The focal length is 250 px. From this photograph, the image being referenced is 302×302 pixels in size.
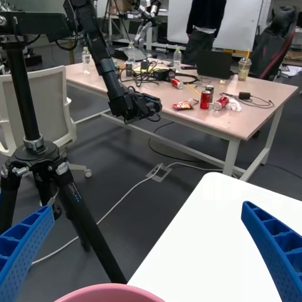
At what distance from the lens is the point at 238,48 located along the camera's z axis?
5381 mm

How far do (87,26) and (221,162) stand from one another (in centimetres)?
173.9

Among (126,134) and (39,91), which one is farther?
(126,134)

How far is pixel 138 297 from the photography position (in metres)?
0.234

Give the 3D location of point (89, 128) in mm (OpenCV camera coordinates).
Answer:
(-731, -265, 2901)

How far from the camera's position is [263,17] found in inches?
197.90

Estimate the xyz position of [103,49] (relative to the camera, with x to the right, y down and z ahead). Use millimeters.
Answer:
(-100, -217, 516)

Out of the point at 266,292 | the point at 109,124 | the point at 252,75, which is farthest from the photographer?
the point at 109,124

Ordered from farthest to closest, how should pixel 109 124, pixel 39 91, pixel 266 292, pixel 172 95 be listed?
pixel 109 124
pixel 172 95
pixel 39 91
pixel 266 292

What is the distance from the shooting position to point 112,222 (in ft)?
5.486

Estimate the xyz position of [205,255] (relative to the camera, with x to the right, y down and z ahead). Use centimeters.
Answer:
(11.3, 21.7, 51.9)

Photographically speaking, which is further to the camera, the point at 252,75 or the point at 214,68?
the point at 252,75

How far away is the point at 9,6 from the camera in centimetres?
449.0

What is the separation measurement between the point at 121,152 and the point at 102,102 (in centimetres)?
141.0

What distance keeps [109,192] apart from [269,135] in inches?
57.10

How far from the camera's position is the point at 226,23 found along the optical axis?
527.2cm

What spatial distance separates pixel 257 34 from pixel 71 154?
189.54 inches

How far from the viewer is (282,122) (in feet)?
10.204

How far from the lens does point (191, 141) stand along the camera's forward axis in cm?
265.2

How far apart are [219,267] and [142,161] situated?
1816mm

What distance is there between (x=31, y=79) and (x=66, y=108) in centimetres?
37.7

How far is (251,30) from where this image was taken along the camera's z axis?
509.1 centimetres

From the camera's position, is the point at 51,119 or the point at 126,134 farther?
the point at 126,134
